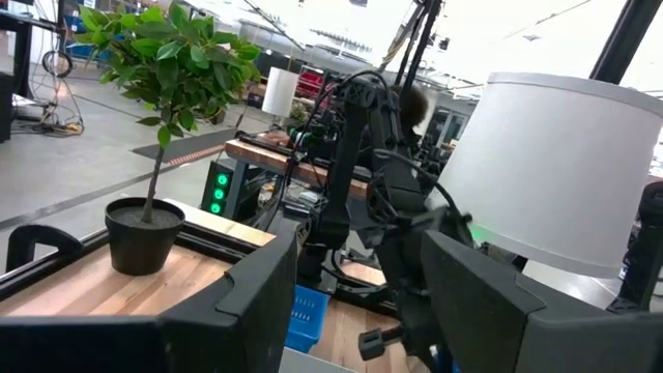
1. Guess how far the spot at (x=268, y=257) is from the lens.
8.3 cm
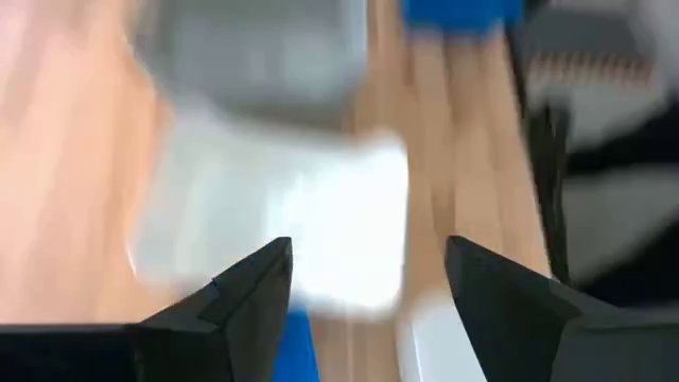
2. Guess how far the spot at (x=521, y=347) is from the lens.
7.0 cm
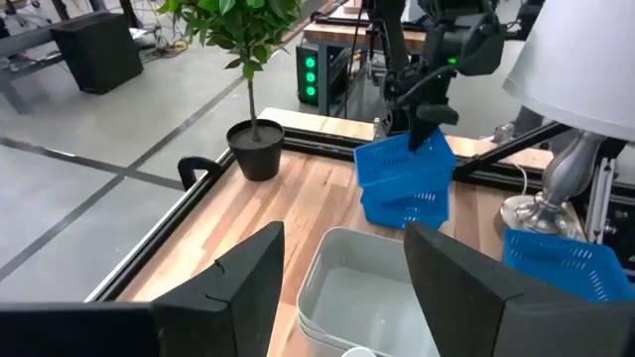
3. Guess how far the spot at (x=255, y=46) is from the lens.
52.8 cm
